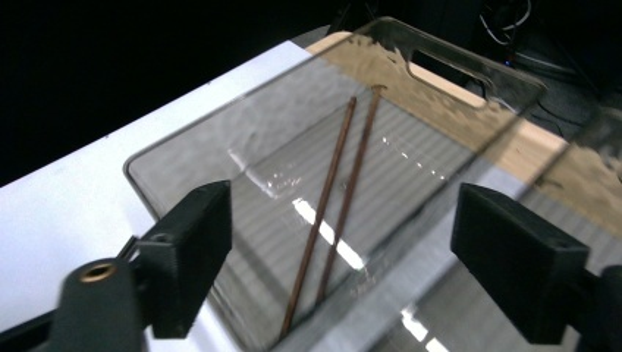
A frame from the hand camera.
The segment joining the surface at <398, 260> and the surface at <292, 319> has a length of 0.085 m.
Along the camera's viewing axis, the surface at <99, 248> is 0.257 m out.
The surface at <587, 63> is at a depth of 1.143 m.
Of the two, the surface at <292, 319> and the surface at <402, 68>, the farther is the surface at <402, 68>.
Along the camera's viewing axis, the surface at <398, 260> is 0.229 m out.
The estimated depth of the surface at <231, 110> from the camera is 0.241 m.
